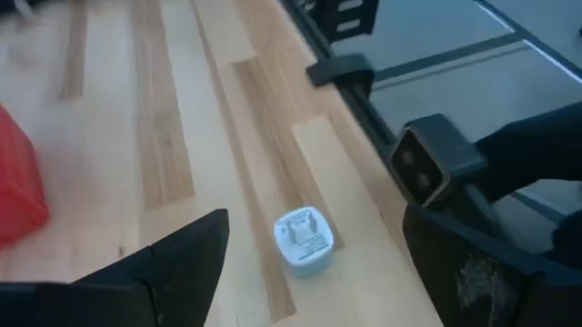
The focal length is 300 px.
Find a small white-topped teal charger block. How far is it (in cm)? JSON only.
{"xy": [302, 231], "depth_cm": 16.3}
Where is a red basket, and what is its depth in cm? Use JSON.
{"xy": [23, 205], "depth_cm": 18.7}
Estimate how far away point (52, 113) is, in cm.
27.9
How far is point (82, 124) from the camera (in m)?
0.268
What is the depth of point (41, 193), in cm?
22.3
